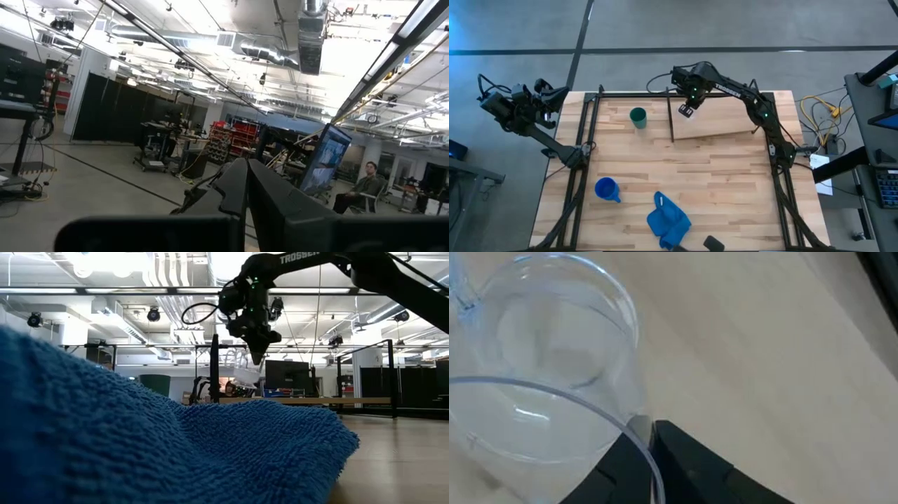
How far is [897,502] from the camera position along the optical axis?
250mm

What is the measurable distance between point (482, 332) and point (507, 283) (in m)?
0.03

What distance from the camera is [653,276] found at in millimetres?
183

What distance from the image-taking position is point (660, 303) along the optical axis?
18.8cm

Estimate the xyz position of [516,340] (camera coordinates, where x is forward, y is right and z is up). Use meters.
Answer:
(0.173, -0.075, 0.018)

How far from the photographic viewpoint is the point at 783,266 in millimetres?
193

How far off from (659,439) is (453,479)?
0.22 metres

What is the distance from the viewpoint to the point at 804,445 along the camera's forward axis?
22.7cm

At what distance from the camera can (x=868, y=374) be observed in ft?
0.72

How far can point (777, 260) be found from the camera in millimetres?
192

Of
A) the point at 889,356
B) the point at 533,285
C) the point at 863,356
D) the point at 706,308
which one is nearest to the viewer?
the point at 533,285

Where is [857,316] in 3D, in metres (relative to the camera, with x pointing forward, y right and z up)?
(0.257, 0.115, 0.040)

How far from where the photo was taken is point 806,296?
20.0 centimetres

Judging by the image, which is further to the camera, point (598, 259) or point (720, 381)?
point (720, 381)

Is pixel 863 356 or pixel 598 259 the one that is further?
pixel 863 356

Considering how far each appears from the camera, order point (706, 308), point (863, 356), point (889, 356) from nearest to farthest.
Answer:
point (706, 308) < point (863, 356) < point (889, 356)

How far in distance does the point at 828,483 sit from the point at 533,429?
17.2cm

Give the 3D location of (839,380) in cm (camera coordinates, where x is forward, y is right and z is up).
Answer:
(21.8, 8.8, -0.1)

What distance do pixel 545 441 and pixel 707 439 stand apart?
8.8 cm

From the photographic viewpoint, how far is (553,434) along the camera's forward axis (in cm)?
18.8

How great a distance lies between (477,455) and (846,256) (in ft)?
0.88

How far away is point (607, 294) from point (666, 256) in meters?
0.03

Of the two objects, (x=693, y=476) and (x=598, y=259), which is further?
(x=598, y=259)
